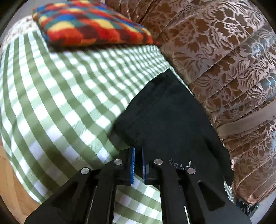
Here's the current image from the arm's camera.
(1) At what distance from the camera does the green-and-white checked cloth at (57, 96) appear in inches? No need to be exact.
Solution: 4
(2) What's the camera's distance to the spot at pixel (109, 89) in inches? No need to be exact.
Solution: 6
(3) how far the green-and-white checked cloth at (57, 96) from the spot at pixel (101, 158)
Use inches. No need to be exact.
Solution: 3
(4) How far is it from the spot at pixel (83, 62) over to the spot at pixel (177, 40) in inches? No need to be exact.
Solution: 16
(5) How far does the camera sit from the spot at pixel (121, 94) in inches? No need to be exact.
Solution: 7
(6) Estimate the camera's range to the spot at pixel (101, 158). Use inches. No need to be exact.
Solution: 4
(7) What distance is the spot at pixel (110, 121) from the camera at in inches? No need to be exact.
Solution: 5
